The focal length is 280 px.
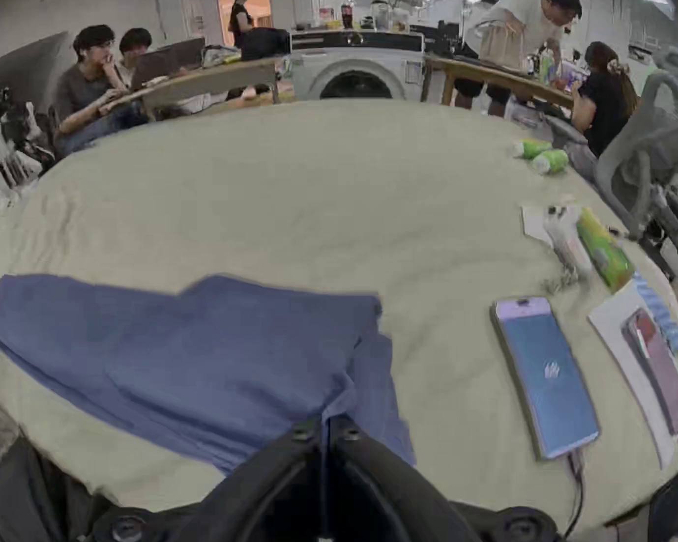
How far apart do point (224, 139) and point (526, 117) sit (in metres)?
4.623

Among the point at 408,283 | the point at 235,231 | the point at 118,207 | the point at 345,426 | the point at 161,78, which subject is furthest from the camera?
the point at 161,78

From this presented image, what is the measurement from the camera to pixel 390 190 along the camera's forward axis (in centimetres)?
39.2

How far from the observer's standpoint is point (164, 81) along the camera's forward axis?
3.086 ft

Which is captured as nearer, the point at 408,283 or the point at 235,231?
the point at 408,283

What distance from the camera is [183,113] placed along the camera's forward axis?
4.879 ft

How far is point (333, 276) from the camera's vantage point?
274mm

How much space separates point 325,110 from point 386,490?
911 mm

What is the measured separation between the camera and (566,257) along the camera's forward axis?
29.2 centimetres

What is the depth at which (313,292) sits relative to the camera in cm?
26.0

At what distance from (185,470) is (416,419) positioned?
0.561 feet

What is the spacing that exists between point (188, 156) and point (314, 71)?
2.940ft

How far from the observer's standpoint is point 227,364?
17.7cm

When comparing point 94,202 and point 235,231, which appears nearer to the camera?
point 235,231

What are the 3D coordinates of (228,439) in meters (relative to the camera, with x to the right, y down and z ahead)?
(-0.067, 0.102, 0.140)

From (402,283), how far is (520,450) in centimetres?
18.3

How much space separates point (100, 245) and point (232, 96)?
5.410ft

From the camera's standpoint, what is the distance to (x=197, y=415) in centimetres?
14.2

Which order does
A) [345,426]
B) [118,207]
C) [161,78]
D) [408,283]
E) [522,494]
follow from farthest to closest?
[161,78]
[118,207]
[408,283]
[522,494]
[345,426]

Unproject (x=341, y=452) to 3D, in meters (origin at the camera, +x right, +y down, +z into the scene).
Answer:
(0.002, 0.058, 0.077)

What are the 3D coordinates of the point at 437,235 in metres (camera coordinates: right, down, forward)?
(0.117, -0.043, 0.319)

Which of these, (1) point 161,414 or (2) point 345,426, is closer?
(2) point 345,426

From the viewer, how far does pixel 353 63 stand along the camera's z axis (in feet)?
3.453
